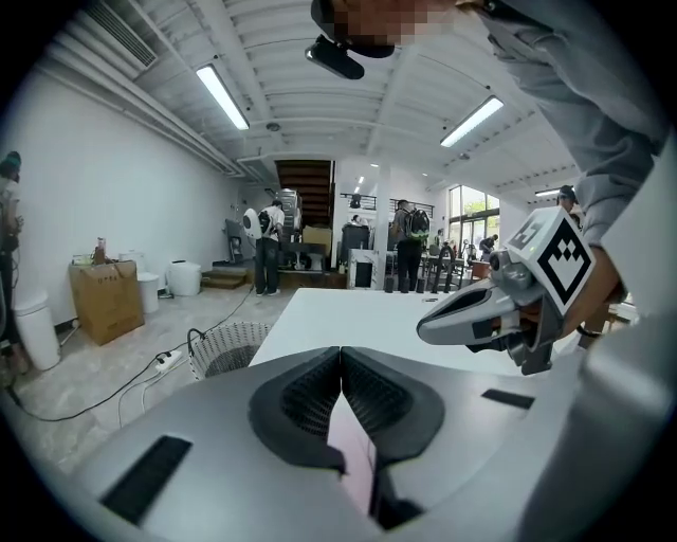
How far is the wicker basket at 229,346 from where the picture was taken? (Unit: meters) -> 0.67 m
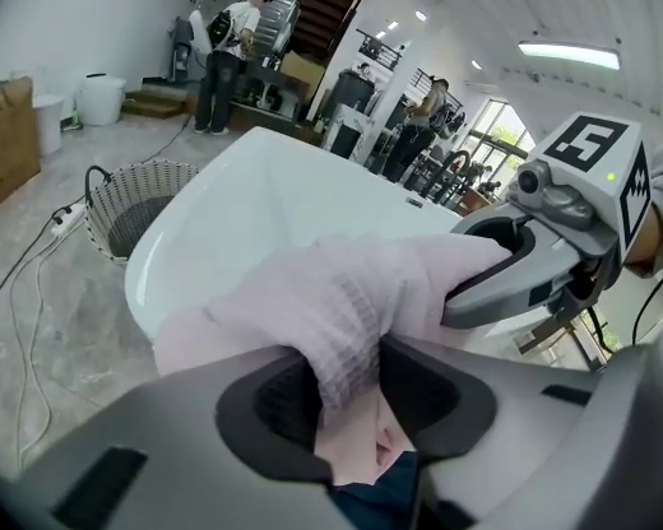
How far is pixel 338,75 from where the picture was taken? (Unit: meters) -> 2.12 m
